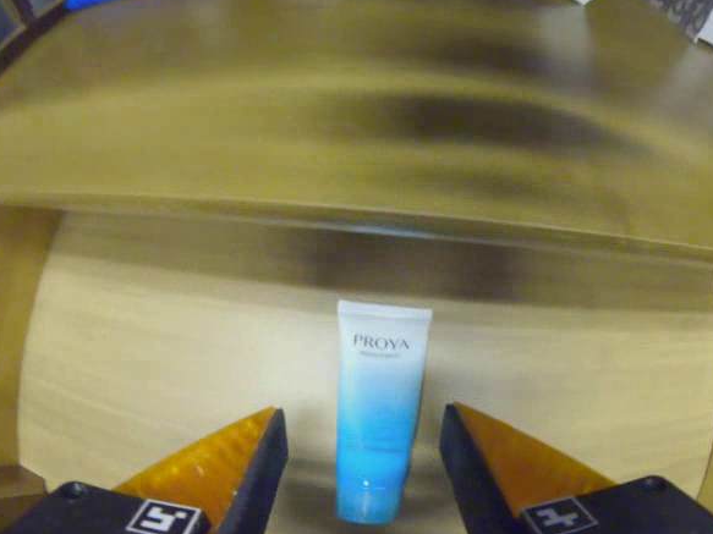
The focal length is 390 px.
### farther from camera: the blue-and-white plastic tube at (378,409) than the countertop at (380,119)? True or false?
True.

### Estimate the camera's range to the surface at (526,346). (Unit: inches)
7 inches.

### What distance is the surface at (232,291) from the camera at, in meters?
0.20 meters.

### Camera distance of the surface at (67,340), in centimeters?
19 centimeters.

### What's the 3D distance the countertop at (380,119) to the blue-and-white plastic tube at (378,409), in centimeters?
12 centimeters.

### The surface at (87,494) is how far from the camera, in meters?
0.06 meters.

